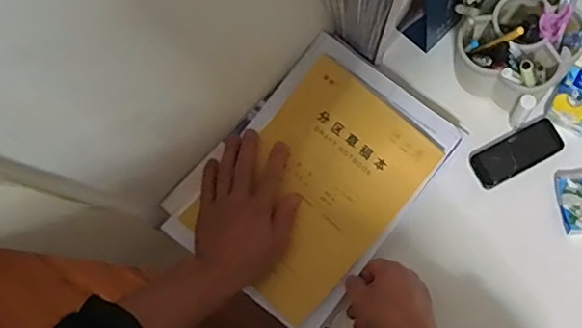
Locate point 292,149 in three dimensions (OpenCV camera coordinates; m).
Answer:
(0.007, -0.018, 0.682)

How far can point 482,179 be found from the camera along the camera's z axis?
65.7 centimetres

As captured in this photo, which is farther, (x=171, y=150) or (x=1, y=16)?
(x=171, y=150)

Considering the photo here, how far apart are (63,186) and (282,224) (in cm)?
22.2

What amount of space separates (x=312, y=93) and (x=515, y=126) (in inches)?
10.09

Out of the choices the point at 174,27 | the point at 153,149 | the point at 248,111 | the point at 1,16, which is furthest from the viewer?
the point at 248,111

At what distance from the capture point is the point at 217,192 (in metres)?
0.662

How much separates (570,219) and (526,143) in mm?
110

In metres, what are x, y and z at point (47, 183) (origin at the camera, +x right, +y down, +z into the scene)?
(-0.185, 0.016, 0.509)

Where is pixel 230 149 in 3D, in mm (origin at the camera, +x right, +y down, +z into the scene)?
(-63, -17, 687)

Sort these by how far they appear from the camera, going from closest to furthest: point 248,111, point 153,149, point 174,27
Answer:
point 174,27 → point 153,149 → point 248,111

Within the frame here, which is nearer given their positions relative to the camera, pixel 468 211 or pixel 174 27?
pixel 174 27

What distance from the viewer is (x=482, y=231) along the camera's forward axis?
2.115 feet

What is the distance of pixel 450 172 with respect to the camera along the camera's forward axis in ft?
2.198

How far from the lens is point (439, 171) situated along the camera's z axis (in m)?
0.675

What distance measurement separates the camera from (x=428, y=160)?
2.065 ft

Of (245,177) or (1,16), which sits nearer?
(1,16)

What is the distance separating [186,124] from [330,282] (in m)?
0.229

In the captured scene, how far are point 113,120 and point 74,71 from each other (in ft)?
0.244

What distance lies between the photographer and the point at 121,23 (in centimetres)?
46.8

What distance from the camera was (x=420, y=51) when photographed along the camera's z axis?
72.7cm

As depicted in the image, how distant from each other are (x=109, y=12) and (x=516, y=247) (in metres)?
0.480

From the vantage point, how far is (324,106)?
0.669 meters
